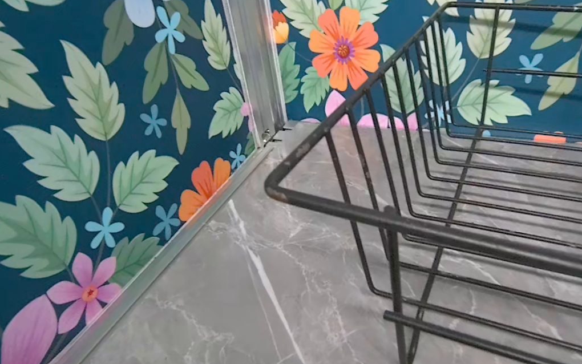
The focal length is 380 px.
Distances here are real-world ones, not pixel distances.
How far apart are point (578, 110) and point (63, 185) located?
19.07 inches

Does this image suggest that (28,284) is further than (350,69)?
No

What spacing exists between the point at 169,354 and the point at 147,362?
1.3cm

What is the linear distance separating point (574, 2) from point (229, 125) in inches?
15.31

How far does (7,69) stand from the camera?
287 millimetres

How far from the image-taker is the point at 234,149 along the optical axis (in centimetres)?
50.8

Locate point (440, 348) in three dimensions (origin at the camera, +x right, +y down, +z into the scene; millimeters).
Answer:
(86, 90, 203)

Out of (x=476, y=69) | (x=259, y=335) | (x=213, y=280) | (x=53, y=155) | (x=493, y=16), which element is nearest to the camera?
(x=259, y=335)

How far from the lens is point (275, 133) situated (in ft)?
1.750

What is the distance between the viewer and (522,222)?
0.275m

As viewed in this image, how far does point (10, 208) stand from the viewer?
0.290 m

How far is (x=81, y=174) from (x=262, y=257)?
15.7 centimetres

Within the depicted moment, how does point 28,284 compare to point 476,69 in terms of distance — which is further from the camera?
point 476,69

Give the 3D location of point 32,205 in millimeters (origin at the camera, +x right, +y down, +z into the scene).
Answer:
(-178, 17, 303)

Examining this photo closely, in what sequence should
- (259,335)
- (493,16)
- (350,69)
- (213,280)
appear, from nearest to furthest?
1. (259,335)
2. (213,280)
3. (493,16)
4. (350,69)

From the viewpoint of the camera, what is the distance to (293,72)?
1.670 ft

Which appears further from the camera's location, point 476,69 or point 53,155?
point 476,69

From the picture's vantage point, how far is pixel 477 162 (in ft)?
1.166

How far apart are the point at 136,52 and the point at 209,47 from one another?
0.328 feet

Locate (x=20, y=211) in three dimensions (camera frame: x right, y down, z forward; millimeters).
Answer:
(-183, 21, 297)

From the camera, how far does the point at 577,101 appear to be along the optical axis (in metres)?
0.368

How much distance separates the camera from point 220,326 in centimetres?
24.9
